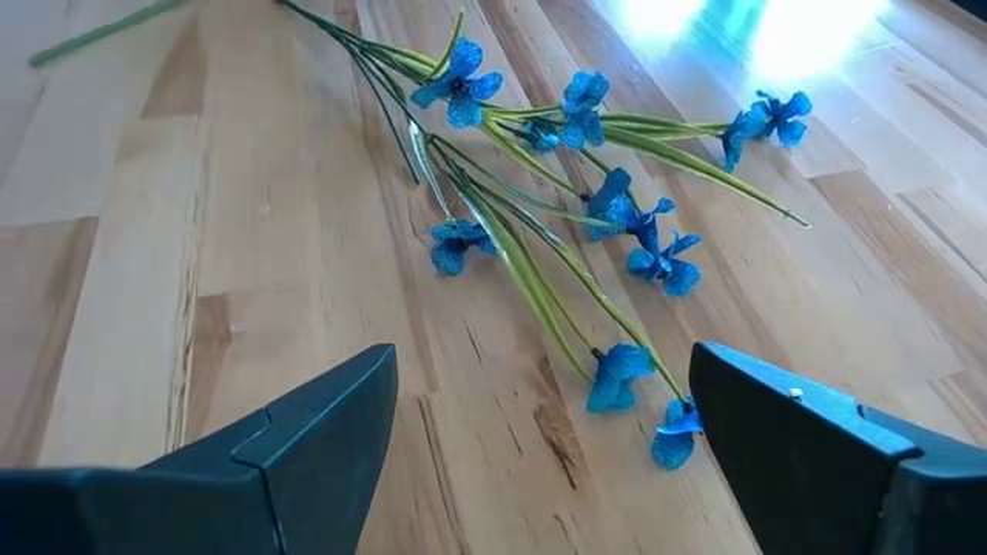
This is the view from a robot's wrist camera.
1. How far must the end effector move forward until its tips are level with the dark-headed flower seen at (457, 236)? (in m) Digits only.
0.12
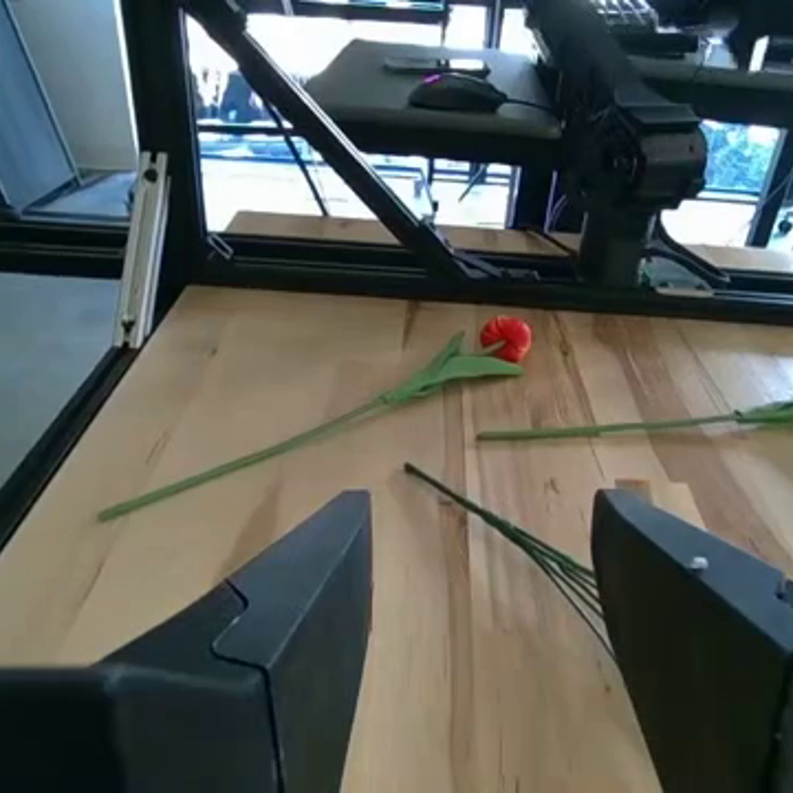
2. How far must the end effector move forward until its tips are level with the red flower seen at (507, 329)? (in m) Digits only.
0.40
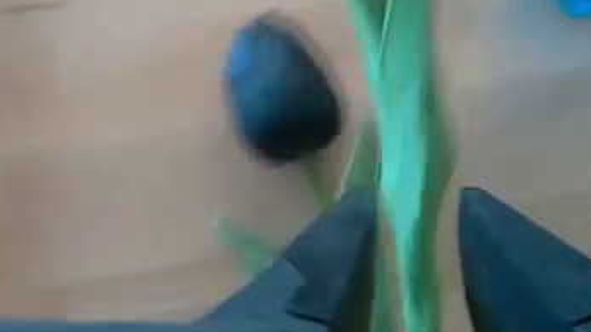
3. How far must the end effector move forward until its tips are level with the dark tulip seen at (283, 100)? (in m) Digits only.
0.07
